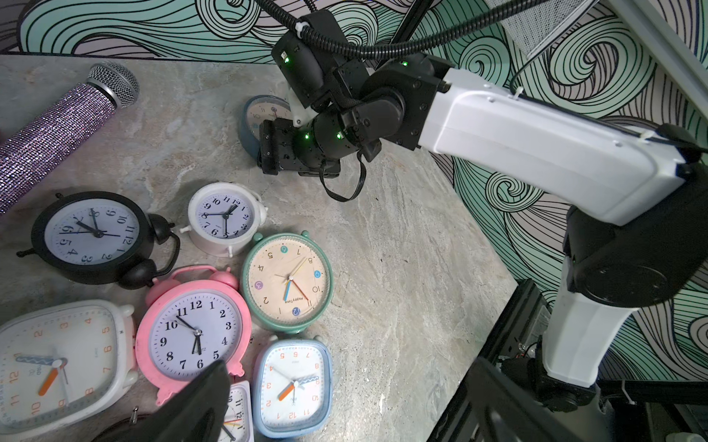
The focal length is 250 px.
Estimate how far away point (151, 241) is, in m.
0.29
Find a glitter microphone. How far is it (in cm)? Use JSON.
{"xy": [104, 88], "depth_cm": 31.4}
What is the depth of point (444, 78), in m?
0.21
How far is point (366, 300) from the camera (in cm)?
41.4
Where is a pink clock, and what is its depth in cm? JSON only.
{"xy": [195, 326], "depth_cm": 27.3}
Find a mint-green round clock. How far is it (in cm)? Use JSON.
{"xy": [286, 278], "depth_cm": 33.8}
